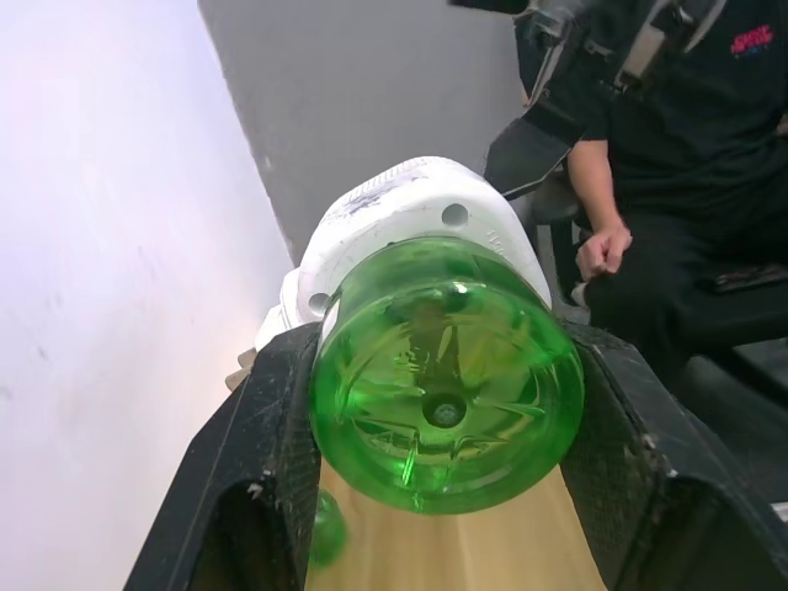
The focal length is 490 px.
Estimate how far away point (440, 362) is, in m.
0.075
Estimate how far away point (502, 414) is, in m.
0.077
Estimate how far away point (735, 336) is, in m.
0.832
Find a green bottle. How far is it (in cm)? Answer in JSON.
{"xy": [447, 393], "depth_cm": 7.7}
